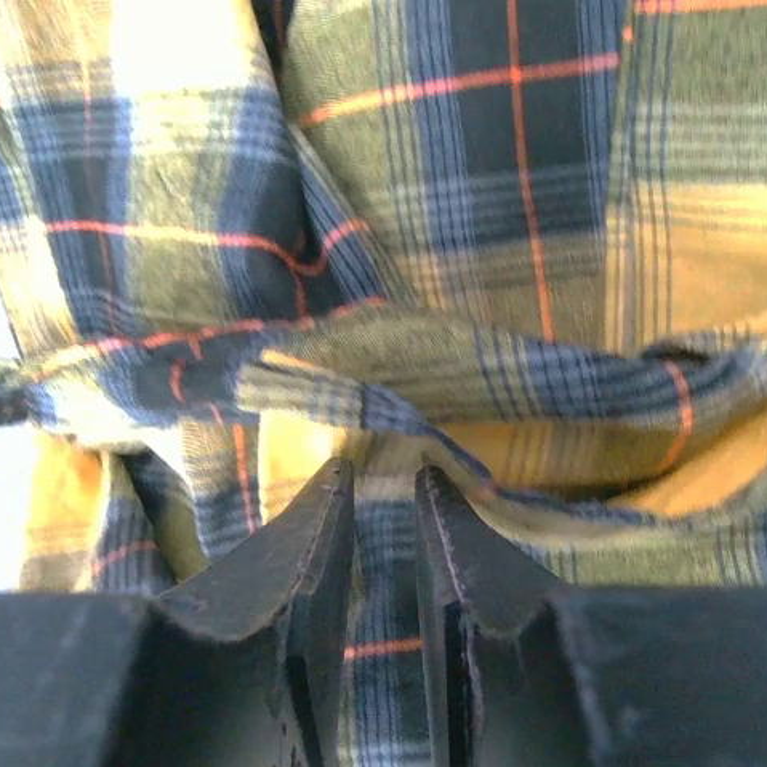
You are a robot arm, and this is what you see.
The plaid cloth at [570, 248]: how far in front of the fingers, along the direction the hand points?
5.0 centimeters
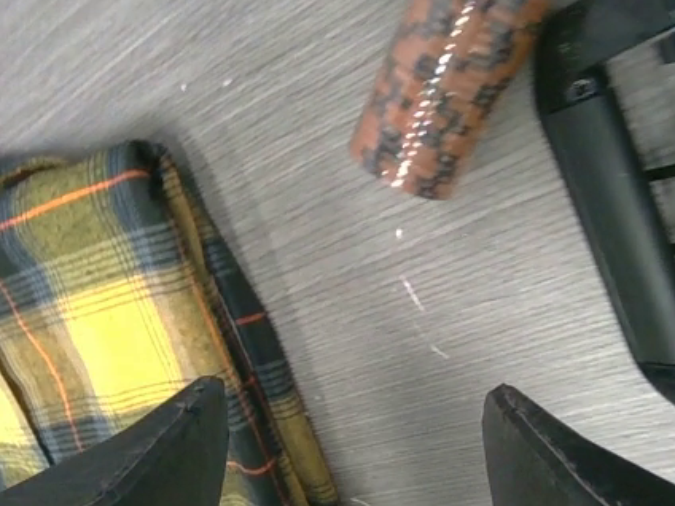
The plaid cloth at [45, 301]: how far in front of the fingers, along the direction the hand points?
11.5 centimeters
